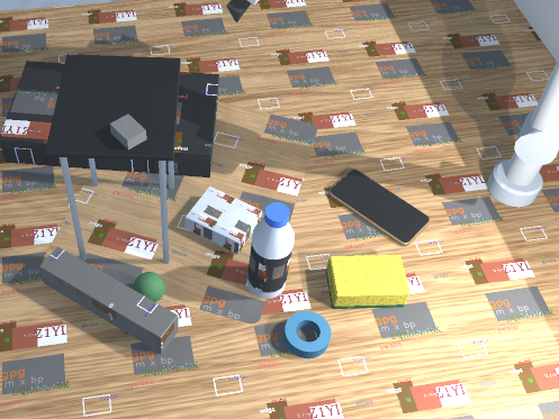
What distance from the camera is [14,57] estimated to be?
123.5 cm

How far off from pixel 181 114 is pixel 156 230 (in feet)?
0.652

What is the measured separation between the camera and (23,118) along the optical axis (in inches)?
42.28

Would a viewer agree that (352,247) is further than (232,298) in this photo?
Yes

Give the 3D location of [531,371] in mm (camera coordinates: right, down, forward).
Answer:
(323, 209, 958)

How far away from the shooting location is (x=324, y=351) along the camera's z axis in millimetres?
938

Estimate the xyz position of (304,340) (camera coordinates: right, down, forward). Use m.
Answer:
(0.032, 0.173, 0.948)

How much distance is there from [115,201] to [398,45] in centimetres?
62.0

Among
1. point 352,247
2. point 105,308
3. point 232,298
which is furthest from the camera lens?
point 352,247

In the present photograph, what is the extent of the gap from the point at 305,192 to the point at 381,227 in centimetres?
12.8

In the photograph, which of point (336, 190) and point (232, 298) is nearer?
point (232, 298)

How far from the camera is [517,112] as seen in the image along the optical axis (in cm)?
126.5

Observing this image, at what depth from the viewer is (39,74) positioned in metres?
1.138

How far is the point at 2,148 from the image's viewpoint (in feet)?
3.475

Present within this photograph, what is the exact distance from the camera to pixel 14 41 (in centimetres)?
126.3

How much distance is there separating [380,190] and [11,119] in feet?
1.890

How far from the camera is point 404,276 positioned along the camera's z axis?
98.5cm
